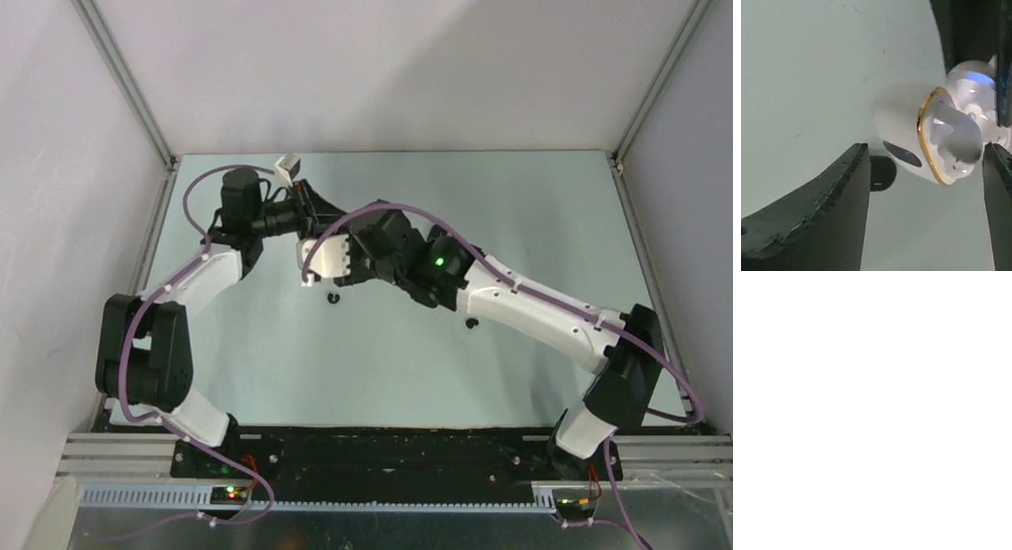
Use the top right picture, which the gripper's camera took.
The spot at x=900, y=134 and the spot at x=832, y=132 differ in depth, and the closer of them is the spot at x=900, y=134.
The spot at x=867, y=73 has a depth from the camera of 44 centimeters.
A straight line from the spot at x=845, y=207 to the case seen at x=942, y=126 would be 6 centimeters long.
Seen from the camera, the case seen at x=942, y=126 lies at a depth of 16 centimeters.
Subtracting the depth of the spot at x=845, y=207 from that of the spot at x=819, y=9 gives 28 centimeters.
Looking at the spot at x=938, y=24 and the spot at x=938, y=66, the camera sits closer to the spot at x=938, y=24.
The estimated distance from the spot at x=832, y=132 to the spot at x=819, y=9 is 12 centimeters.
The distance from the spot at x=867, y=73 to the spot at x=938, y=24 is 29 centimeters.
